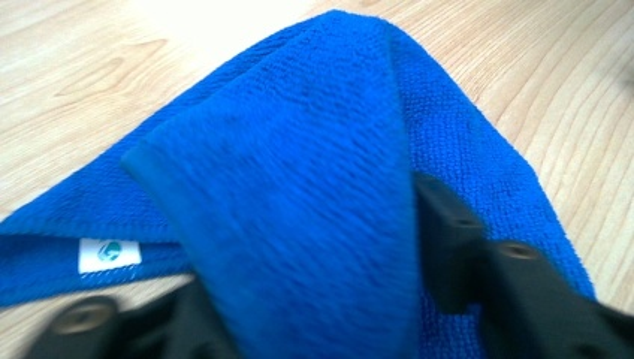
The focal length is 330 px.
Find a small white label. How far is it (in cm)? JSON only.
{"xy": [106, 255], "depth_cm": 9.7}
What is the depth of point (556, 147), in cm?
14.9
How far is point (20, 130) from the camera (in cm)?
14.8
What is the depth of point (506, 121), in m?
0.16
